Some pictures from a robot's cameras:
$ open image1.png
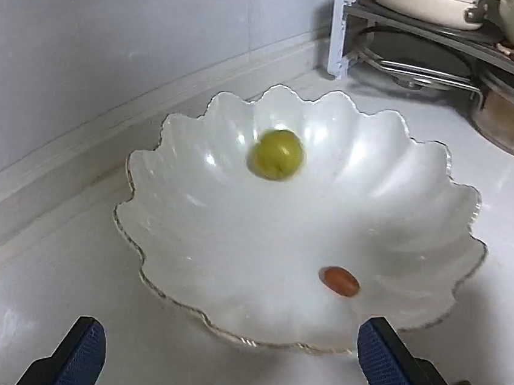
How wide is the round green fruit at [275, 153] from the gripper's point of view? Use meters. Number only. 0.049
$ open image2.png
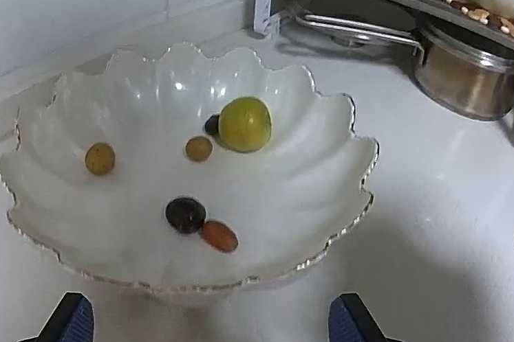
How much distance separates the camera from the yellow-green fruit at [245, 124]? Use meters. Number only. 0.357
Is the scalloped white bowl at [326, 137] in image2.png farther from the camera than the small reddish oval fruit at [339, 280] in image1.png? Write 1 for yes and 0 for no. 1
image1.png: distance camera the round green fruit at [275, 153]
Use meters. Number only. 0.341
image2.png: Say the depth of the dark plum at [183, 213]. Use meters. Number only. 0.303
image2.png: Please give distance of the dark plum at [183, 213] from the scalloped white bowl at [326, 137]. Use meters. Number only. 0.142
